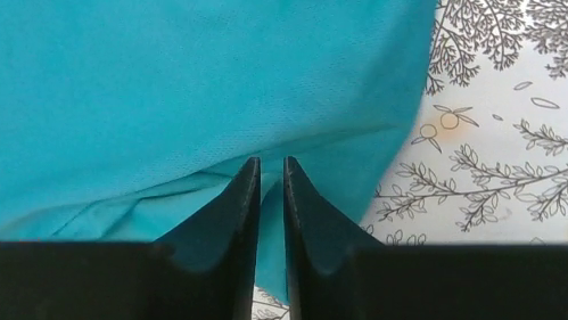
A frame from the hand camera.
Q1. Which way must you shift to be aligned with the teal cloth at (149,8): left or right?
A1. left

Q2. I need the approach-axis distance from the fingertips to the teal cloth. Spell it out.
A2. nine centimetres

